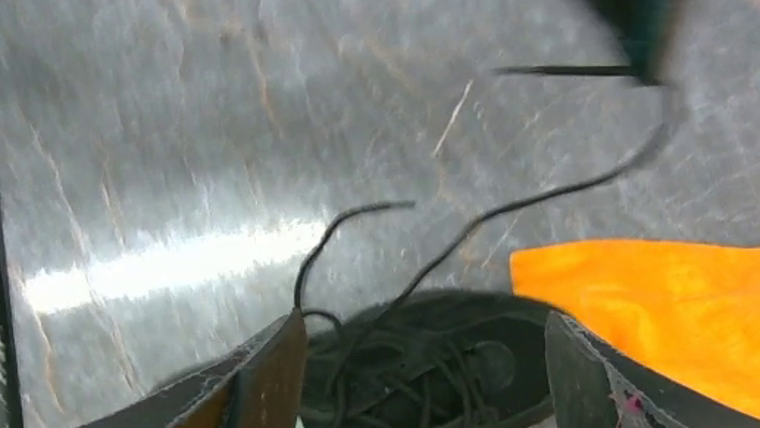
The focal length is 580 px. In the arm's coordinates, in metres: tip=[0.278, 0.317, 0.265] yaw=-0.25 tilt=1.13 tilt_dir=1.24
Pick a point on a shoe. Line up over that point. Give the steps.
Shoe: pixel (443, 380)
Where the gripper would land: (381, 365)
Gap right in the picture ≈ 0.033 m
Gap up in the picture ≈ -0.007 m
Picture right, in the arm's axes = (cos(yaw), sin(yaw)) = (cos(-0.25), sin(-0.25)) = (0.969, -0.247)
Picture up, in the arm's axes = (-sin(yaw), cos(yaw)) = (0.247, 0.969)
Move = gap right × picture right + gap up × picture up = 0.033 × (0.969, -0.247) + (-0.007) × (0.247, 0.969) = (0.030, -0.015) m
Target = tip + move = (0.278, 0.317) + (0.030, -0.015) = (0.308, 0.302) m
Length of the move = √(0.030² + (-0.015)²) = 0.034 m
Already lined up (within 0.02 m)? 0.034 ≥ 0.02, so no
